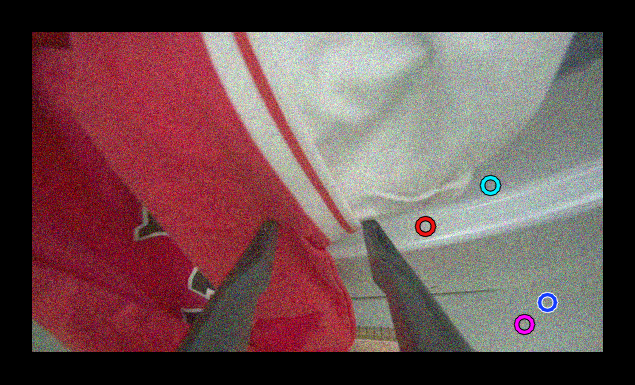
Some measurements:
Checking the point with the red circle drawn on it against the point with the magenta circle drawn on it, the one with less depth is the point with the red circle drawn on it.
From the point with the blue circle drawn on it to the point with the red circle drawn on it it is 0.366 meters.
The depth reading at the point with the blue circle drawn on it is 0.310 meters.
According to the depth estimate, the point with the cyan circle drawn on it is 0.103 meters from the camera.
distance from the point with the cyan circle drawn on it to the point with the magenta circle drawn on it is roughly 0.338 meters
